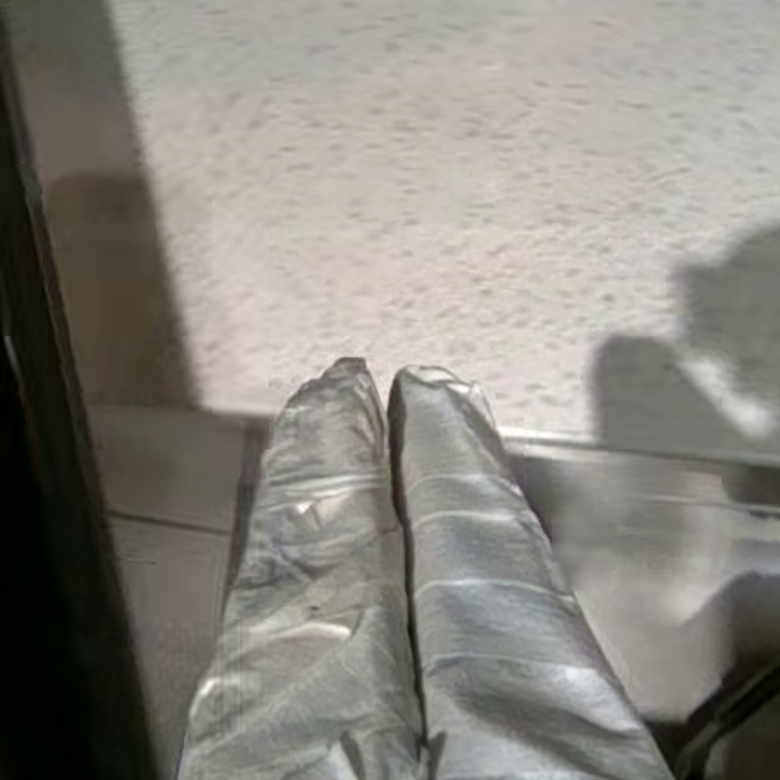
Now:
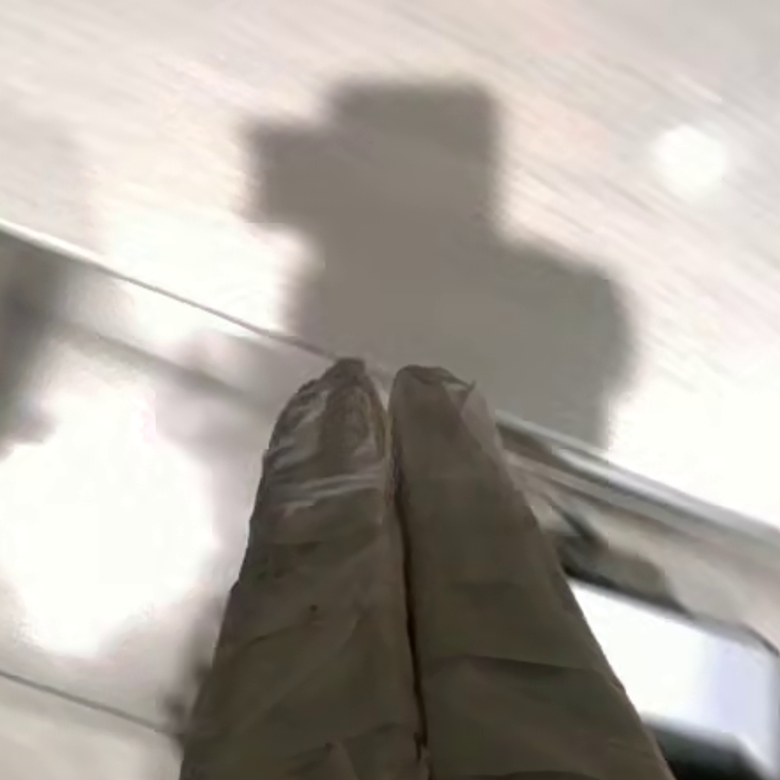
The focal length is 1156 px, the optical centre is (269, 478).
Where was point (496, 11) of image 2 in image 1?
[481, 100]
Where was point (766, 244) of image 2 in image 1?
out of view
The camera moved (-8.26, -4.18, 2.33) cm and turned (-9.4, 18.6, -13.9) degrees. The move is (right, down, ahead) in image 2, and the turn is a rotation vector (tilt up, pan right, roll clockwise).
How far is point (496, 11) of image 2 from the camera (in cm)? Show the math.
Match in image 1: (481, 100)
Lens distortion: small
Corrected for the turn = (481, 100) rotated by (9.4, -18.6, 13.9) degrees = (220, -93)
Parallax in x = 220 - 496 = -276 px
Pixels from centre = 220 - 269 = -49 px
Depth = (focal length * move right - pixels from centre * move ahead) / parallax = (1156 * (-8.26) - (-49) * 2.33) / (-276) = (-9548.56 - (-114.17)) / (-276) = -9434.39 / (-276) = 34.2 cm
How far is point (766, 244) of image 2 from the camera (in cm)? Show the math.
Match in image 1: out of view, so can't triangulate
Depth ~ 34.7 cm
